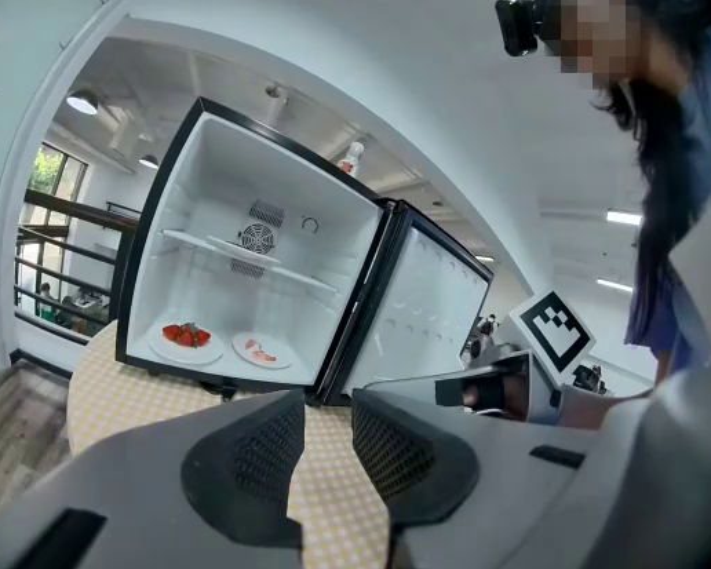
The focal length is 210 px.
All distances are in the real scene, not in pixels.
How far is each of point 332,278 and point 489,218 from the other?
2431 mm

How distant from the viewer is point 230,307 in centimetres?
49.2

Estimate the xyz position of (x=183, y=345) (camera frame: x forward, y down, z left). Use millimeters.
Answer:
(308, 118, 323)

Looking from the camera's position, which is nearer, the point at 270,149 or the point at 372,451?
the point at 372,451

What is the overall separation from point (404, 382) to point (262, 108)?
3.958 metres

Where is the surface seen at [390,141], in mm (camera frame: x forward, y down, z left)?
(1431, -1097, -297)

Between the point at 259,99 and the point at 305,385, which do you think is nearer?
the point at 305,385

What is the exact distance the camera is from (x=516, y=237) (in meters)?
2.706

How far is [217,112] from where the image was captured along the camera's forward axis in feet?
0.742

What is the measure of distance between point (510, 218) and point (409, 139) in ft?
6.731

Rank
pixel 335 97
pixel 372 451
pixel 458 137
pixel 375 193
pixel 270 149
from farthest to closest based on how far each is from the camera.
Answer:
pixel 458 137 → pixel 335 97 → pixel 375 193 → pixel 270 149 → pixel 372 451

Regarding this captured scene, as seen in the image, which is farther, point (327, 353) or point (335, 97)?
point (335, 97)

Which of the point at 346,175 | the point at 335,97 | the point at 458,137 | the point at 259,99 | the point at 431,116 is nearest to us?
the point at 346,175

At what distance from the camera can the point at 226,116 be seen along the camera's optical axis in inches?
9.32

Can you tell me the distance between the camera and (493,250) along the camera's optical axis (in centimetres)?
275.2

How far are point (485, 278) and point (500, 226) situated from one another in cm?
238.9

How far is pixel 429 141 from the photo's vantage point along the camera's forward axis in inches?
58.90

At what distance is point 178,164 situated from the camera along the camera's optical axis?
8.59 inches

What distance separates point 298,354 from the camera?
0.504m

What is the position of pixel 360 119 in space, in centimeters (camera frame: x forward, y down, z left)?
(127.2, -118.2, -6.9)

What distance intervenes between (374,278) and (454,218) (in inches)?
157.05

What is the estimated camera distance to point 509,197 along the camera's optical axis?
2426 mm

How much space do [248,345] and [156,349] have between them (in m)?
0.208
